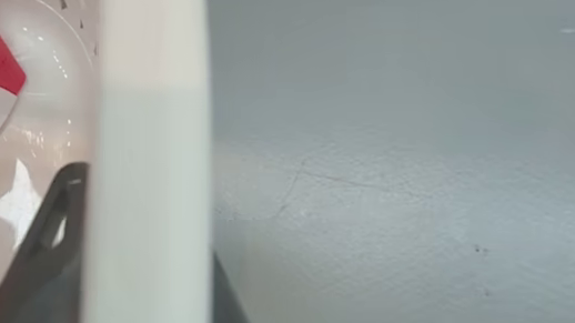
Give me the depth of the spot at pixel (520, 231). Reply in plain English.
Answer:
I'd say 221 mm.
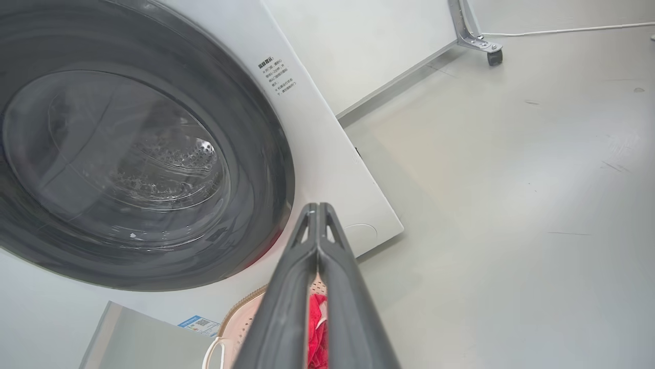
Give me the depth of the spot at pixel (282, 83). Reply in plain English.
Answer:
I'd say 347 mm.
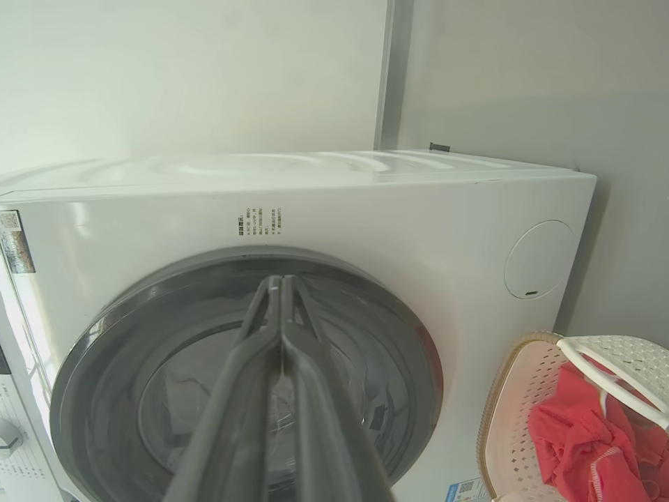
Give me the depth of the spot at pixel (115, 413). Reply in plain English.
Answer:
I'd say 376 mm.
